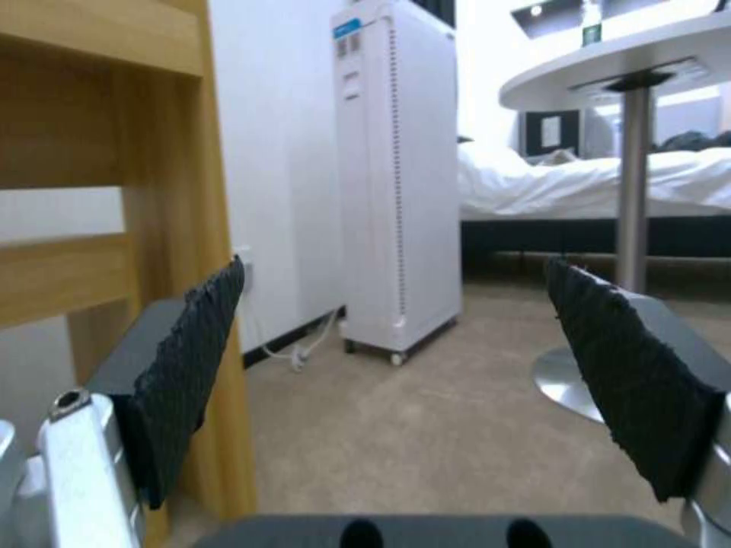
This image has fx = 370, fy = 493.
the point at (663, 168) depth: 1.69 m
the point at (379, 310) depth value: 1.38 m
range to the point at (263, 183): 1.50 m
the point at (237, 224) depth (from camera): 1.41 m
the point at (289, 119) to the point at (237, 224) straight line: 0.44 m
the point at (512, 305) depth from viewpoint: 1.89 m
